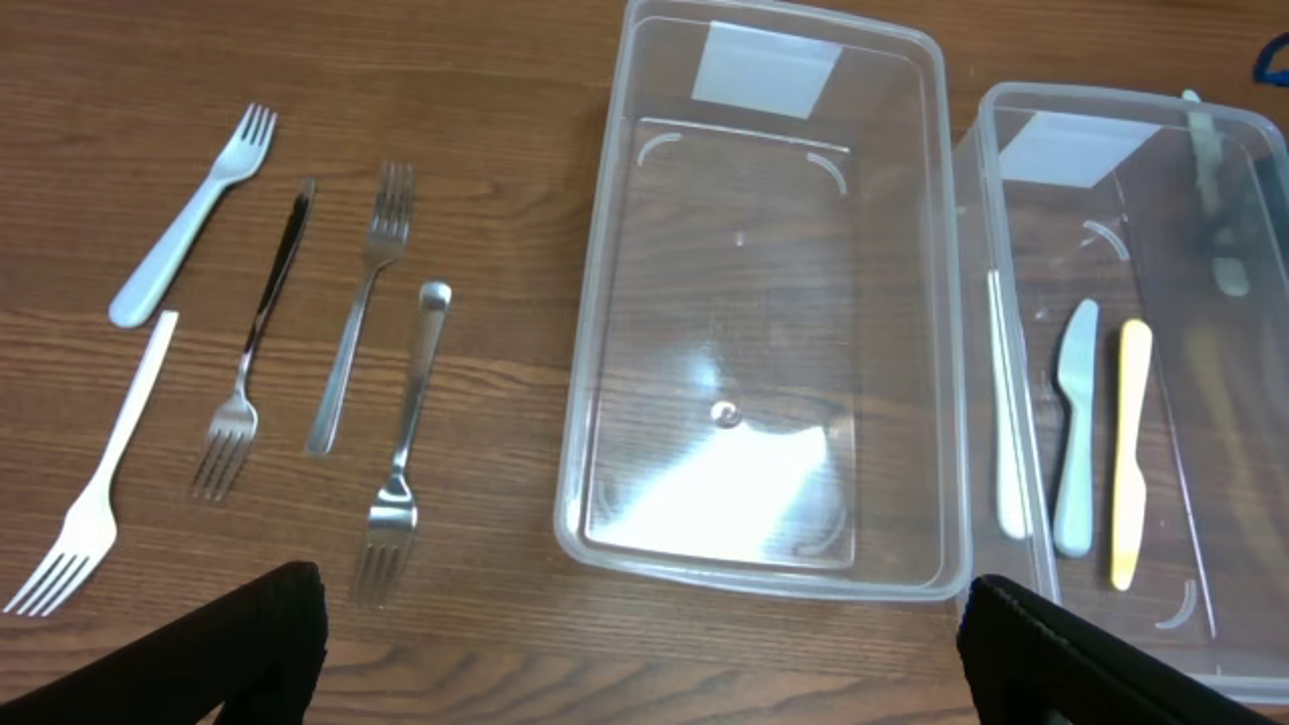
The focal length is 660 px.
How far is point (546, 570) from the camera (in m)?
0.36
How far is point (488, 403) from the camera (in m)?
0.38
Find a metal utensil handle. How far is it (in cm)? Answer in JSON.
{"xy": [436, 293], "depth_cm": 40.1}
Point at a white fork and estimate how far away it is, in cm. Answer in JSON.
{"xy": [238, 160], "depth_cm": 41.1}
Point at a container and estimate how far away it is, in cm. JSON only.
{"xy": [762, 474], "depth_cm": 38.8}
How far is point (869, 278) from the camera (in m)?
0.44
